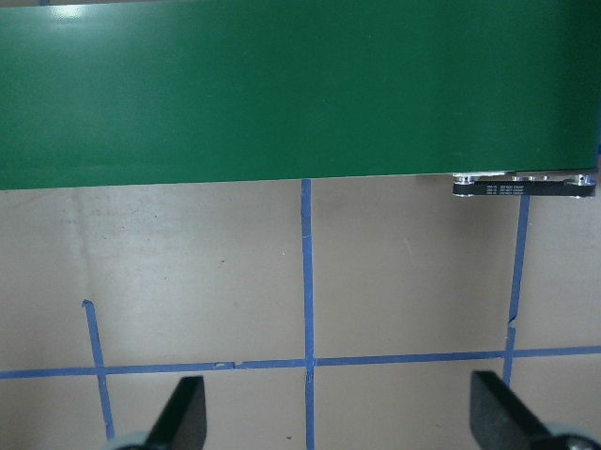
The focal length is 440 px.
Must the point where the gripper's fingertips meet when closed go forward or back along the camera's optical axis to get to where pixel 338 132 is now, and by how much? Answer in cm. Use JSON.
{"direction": "forward", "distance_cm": 22.1}

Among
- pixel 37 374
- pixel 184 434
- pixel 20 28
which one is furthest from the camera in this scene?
pixel 37 374

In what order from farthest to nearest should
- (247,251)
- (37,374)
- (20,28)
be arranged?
(37,374)
(247,251)
(20,28)

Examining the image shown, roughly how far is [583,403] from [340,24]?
1.757 feet

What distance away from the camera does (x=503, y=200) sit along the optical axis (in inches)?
18.64

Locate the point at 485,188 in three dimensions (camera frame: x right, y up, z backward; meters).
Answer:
(0.175, 0.035, -0.416)

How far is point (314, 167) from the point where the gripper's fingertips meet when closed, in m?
0.25

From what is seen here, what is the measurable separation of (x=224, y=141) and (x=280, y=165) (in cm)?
5.3

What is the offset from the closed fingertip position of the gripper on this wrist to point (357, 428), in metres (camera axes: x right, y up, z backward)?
(0.056, -0.196, -0.381)

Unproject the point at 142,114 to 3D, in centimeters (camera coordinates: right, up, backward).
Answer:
(-13.9, 9.6, -37.8)

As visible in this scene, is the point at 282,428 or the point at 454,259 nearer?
the point at 454,259

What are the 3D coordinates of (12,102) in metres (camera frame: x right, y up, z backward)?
(-0.249, 0.105, -0.372)

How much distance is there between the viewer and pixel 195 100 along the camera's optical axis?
0.38m

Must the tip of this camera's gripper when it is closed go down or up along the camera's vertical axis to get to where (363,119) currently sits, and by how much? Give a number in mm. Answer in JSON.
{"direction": "up", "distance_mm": 149}

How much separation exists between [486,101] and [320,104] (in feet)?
0.47

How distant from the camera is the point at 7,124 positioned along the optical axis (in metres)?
0.38

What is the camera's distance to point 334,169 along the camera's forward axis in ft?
1.27

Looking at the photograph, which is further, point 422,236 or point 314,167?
point 422,236

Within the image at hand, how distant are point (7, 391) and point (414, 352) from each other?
1.595ft

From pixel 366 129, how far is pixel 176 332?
0.31 meters

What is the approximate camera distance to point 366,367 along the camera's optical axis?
1.707 ft

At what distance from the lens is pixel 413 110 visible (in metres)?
0.38

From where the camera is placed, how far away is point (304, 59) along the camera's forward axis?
36.7 centimetres

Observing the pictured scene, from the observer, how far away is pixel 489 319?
0.51 m

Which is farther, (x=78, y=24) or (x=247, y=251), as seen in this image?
(x=247, y=251)

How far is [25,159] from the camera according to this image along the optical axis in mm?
384

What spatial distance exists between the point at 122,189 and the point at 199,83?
0.16 m
